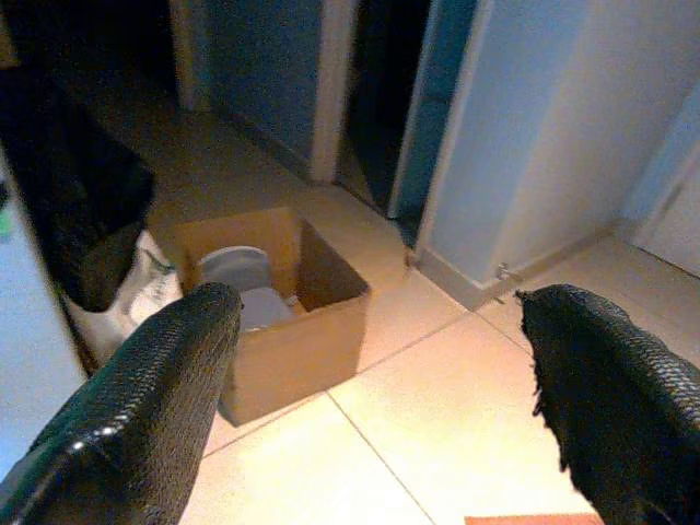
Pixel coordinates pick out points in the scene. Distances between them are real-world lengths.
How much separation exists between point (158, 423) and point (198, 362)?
0.01 metres

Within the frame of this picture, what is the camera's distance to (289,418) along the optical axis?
3.098 ft

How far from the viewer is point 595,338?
0.248 ft

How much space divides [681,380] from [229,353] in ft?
0.27

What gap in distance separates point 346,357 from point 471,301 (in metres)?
0.46

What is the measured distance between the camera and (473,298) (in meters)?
1.24

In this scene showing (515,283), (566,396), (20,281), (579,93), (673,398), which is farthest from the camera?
(515,283)

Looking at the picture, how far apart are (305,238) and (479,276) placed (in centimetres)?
49.2

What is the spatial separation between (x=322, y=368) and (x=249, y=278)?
10.38 inches

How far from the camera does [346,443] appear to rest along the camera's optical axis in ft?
2.99

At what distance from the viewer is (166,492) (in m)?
0.07

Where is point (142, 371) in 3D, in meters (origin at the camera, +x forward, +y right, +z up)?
(0.062, -0.029, -0.016)

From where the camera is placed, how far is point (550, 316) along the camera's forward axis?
0.290ft

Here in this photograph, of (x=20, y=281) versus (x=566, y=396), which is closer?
(x=566, y=396)

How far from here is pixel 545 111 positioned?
3.132ft

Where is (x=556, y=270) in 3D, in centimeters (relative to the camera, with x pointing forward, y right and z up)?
(145.6, 67.9, -4.4)

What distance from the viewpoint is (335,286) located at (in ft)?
3.33

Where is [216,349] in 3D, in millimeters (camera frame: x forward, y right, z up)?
(82, -25, -17)

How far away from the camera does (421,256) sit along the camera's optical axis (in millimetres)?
1353

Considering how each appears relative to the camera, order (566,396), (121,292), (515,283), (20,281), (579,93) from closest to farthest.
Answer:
(566,396) → (20,281) → (121,292) → (579,93) → (515,283)

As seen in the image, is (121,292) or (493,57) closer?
(121,292)

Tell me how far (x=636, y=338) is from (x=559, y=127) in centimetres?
107.3

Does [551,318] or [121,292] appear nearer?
[551,318]
